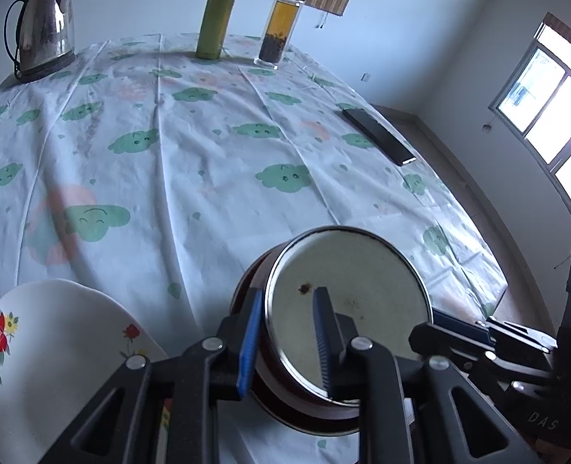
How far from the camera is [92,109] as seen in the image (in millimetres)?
264

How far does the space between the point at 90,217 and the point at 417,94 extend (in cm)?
344.4

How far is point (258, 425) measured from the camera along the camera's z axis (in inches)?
5.54

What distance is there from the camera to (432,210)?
0.360 metres

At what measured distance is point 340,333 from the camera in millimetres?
85

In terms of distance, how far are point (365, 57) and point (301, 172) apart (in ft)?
7.936

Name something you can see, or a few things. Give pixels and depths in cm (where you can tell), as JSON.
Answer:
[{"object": "bowl", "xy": [377, 287], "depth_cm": 16.4}, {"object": "plate", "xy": [46, 359]}, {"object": "table", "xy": [214, 146], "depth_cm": 28.5}]

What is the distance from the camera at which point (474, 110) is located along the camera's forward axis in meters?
2.168

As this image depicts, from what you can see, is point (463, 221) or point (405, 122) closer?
point (463, 221)

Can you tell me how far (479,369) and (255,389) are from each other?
118 millimetres

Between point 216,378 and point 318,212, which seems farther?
point 318,212

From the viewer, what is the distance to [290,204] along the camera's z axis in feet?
0.885

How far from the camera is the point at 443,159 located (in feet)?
8.783

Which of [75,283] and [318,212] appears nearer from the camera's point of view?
[75,283]

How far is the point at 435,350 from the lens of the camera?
110 millimetres

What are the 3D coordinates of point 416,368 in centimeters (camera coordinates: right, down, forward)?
(4.1, 4.3, 6.4)

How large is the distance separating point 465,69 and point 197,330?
11.769ft

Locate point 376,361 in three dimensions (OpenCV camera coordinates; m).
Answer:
(0.028, 0.040, 0.068)
